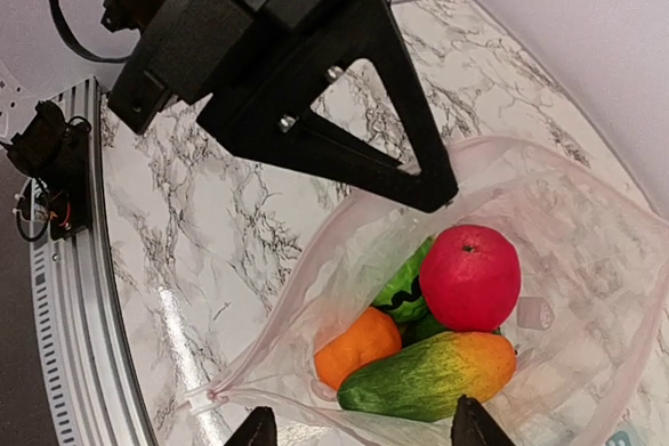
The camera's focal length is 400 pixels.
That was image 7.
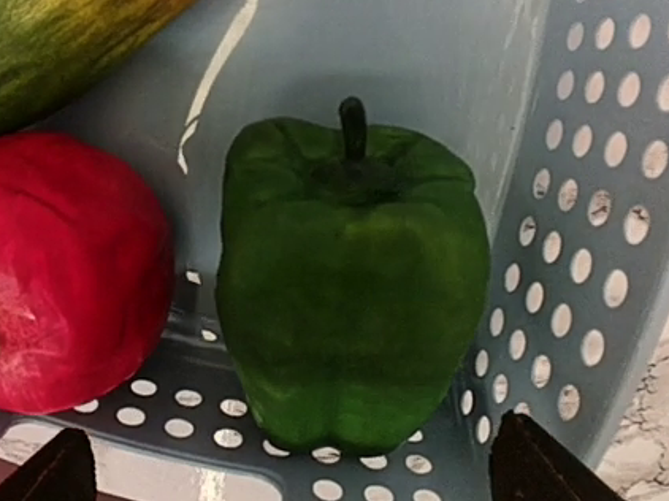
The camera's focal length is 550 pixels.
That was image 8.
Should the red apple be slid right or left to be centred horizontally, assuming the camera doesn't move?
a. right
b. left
a. right

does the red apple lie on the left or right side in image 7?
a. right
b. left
a. right

